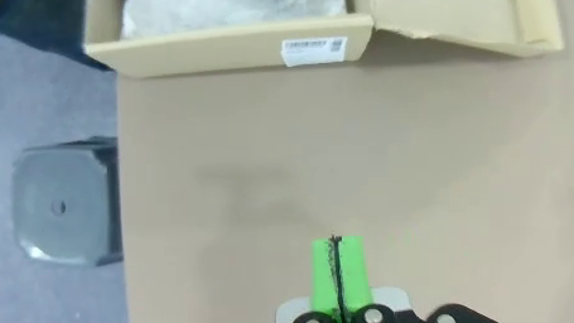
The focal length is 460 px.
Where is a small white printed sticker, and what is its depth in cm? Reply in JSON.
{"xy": [308, 51], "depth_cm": 35.4}
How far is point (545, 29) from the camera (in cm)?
38.4
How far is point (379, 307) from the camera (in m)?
0.110
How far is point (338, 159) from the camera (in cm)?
42.3
